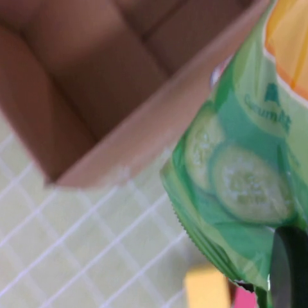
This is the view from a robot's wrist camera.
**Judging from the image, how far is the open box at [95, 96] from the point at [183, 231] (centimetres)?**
16.5 centimetres

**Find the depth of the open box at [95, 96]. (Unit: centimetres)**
40.5 centimetres

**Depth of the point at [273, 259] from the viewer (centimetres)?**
11.0 centimetres

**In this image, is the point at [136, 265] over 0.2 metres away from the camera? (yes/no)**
yes

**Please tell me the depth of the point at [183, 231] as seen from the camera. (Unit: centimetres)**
38.6 centimetres

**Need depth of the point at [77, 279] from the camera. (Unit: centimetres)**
40.3 centimetres

